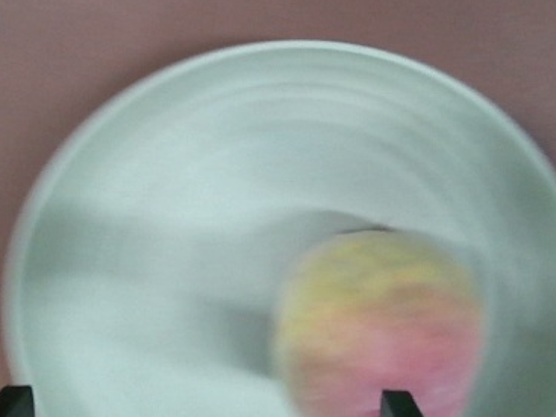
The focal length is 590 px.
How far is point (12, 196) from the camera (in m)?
0.243
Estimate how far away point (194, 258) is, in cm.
24.1
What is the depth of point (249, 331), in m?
0.248
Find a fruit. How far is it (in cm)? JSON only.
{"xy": [381, 337], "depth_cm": 21.5}
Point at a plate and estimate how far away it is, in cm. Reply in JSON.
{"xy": [156, 279], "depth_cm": 24.3}
